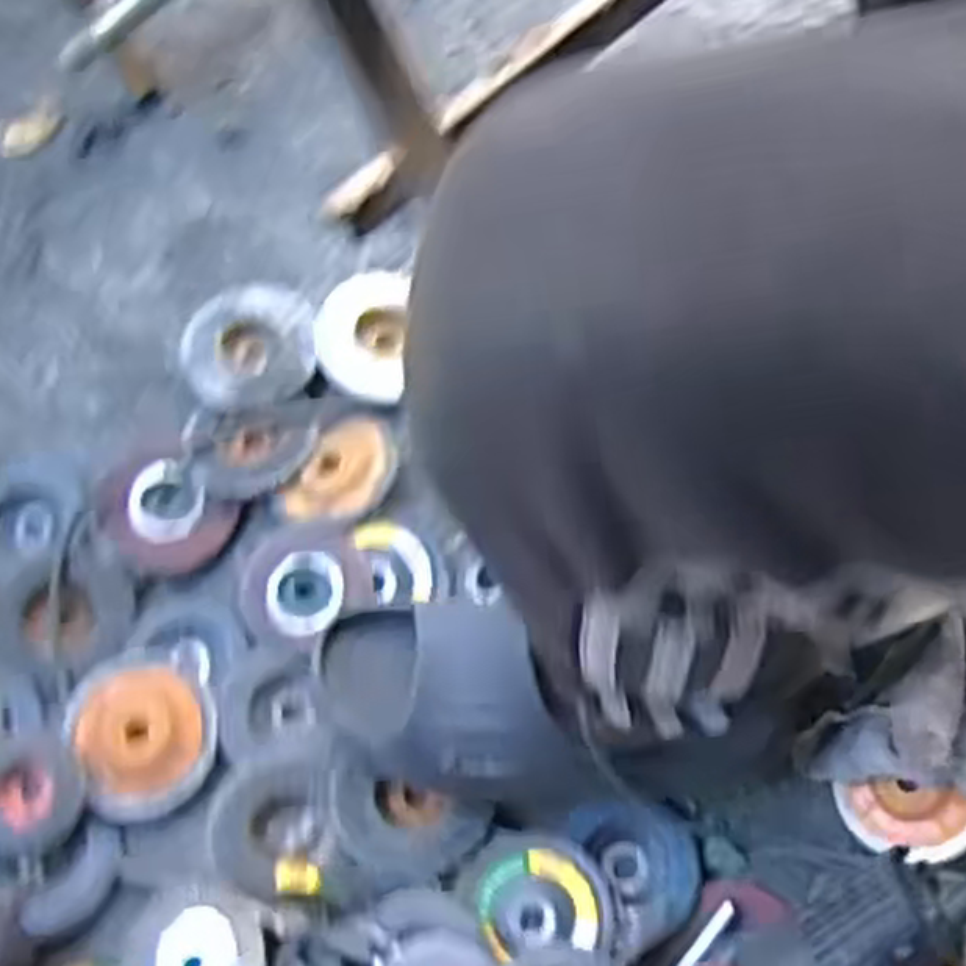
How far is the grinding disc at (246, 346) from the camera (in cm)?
85.8
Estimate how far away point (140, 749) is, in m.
0.76
